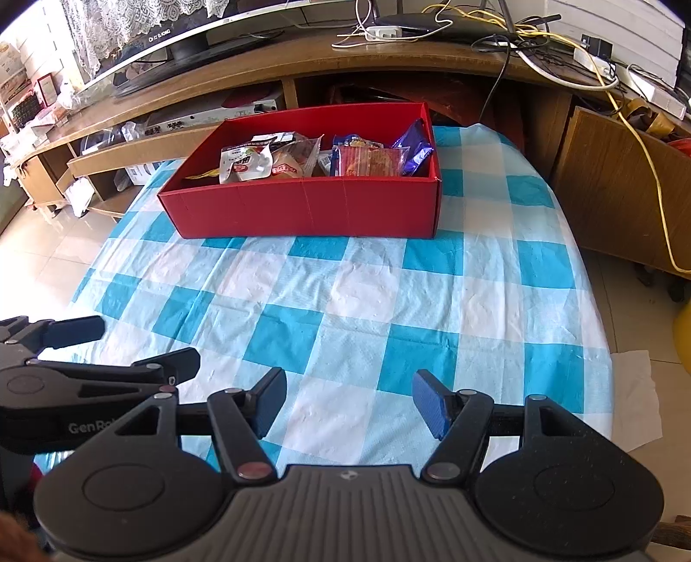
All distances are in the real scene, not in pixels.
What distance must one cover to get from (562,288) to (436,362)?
0.460 feet

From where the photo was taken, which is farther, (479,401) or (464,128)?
(464,128)

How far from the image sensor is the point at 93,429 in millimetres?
80

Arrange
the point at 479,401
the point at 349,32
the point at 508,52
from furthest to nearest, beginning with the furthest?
the point at 349,32 > the point at 508,52 > the point at 479,401

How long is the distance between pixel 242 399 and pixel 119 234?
1.376 ft

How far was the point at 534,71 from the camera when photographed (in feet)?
0.94

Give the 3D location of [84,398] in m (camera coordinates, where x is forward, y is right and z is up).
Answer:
(0.082, -0.094, -0.035)

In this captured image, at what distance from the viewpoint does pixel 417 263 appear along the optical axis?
283mm

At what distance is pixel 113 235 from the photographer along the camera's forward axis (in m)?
0.37

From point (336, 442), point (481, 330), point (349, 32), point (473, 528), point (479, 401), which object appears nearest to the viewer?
point (473, 528)

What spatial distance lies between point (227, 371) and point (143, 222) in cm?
28.4

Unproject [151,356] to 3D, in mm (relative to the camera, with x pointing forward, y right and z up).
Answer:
(257, -184, -52)

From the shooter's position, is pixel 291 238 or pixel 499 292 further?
pixel 291 238

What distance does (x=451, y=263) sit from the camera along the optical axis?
0.28 meters

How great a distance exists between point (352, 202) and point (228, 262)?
139 mm

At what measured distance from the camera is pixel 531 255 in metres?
0.27

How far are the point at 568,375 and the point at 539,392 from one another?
3.1 centimetres

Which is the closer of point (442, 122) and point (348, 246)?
point (348, 246)

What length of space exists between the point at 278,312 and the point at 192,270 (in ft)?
0.39

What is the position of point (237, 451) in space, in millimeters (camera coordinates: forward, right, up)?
(62, -24, -33)

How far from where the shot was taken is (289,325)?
0.26m

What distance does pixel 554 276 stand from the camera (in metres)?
0.25

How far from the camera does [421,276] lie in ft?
0.90
